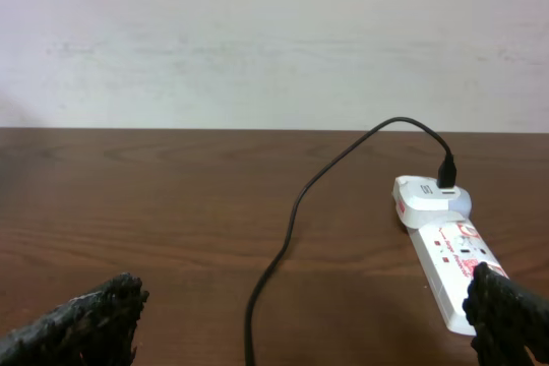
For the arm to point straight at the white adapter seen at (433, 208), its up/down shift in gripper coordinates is 82 mm down.
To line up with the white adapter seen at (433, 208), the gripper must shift right.
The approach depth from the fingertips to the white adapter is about 203 mm.
